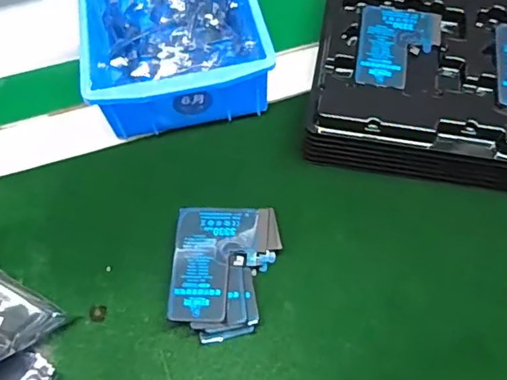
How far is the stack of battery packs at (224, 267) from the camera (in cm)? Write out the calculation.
Opposite edges: (214, 207), (214, 343)
True size ≈ 8.9 cm
Apparent size = 343 − 207 = 136 px
Focal length ≈ 510 px
Depth = focal length × true size ÷ apparent size = 510 × 8.9 ÷ 136 = 33.4 cm
